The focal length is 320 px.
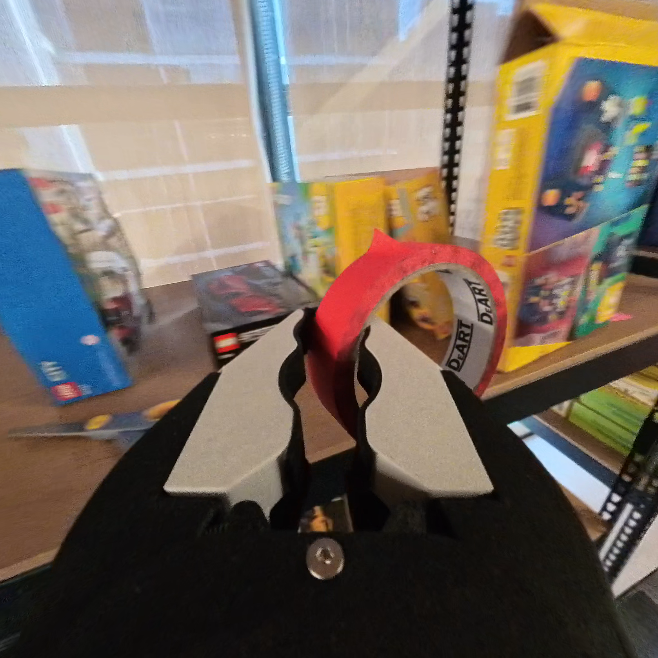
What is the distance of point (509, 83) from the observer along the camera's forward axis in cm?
24.5

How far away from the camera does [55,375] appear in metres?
0.332

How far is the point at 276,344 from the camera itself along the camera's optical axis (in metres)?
0.107

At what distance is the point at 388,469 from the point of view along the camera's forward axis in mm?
67

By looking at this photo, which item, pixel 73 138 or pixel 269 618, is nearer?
pixel 269 618

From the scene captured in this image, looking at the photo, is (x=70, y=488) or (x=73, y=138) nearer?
(x=70, y=488)

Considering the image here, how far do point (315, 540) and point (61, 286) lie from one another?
1.194 feet

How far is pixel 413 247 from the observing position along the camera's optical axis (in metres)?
0.119

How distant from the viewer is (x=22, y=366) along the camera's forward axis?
1.431 feet

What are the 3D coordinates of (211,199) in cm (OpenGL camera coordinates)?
(-25.1, 27.7, -69.4)

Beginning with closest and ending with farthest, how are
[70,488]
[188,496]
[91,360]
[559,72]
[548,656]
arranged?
[548,656]
[188,496]
[559,72]
[70,488]
[91,360]

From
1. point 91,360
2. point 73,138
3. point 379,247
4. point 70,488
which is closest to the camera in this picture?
point 379,247

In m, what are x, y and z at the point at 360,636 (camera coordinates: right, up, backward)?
(0.004, -0.041, -0.041)

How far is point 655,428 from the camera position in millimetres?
536

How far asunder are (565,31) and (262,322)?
334 millimetres

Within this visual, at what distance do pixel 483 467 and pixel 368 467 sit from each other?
2.5cm

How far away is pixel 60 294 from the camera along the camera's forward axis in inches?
12.11

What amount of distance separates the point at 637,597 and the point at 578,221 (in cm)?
151.5

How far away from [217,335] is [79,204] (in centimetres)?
22.2

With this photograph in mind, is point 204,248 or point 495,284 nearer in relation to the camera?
point 495,284

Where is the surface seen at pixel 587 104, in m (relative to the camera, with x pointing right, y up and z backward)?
(0.195, 0.169, -0.239)

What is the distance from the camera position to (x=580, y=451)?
83.0cm

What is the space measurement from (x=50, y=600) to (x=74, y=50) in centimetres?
79.0
